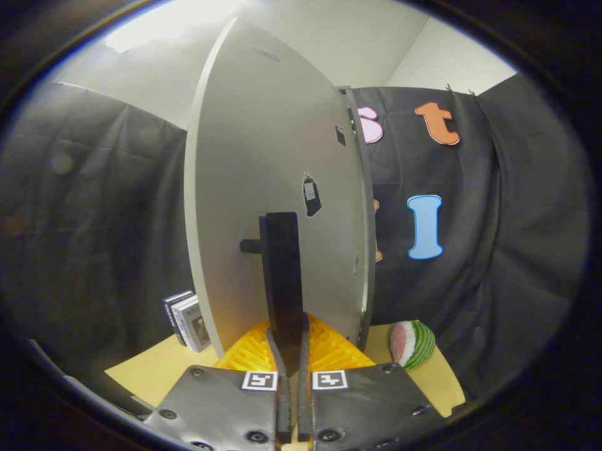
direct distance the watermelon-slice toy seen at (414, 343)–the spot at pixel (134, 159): 137.0 centimeters
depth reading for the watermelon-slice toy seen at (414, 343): 46.6 centimeters
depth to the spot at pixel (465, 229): 66.3 centimeters
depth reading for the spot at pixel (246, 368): 7.2 centimeters
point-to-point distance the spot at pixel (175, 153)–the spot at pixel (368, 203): 105.3 centimeters
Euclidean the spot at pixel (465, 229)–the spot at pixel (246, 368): 93.5 centimeters
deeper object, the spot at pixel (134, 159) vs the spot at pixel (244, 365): The spot at pixel (134, 159)
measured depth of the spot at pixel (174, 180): 92.0 centimeters
